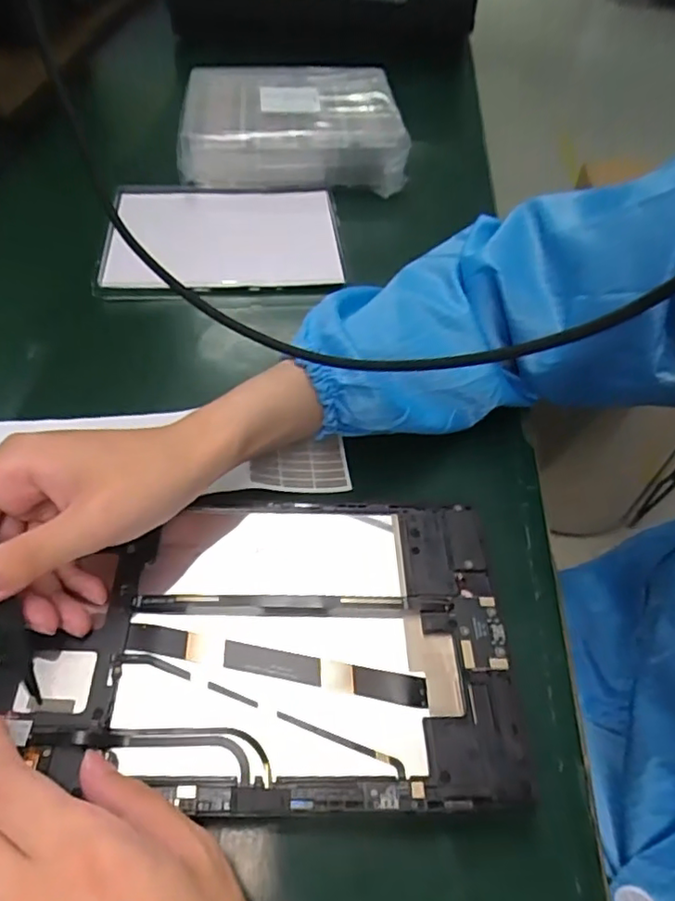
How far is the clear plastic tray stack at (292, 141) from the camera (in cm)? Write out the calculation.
Edges: (179, 123), (408, 133)
Actual size: about 23.7 cm
Size in pixels = sqrt((408 - 179)^2 + (133 - 123)^2) = 229 px
Focal length: about 580 px
Distance from the camera = focal length * actual size / size in pixels = 580 * 23.7 / 229 = 60.0 cm
